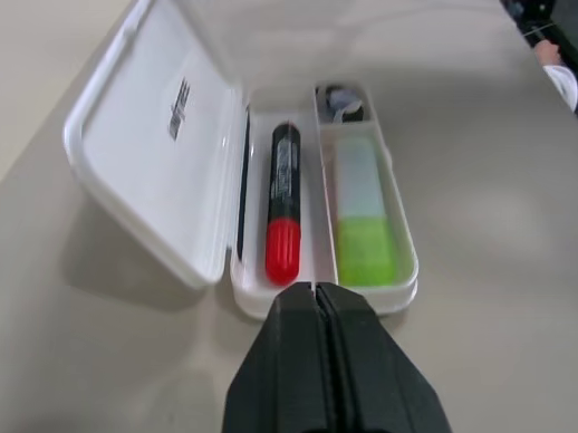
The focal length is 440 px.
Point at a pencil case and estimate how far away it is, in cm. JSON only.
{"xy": [150, 156], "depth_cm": 17.3}
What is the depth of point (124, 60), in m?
0.174
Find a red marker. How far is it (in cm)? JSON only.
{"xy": [285, 201], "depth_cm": 22.1}
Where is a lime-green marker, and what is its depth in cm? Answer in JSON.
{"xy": [359, 213], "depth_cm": 21.4}
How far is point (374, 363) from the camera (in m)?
0.068
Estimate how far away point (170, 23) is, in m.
0.224
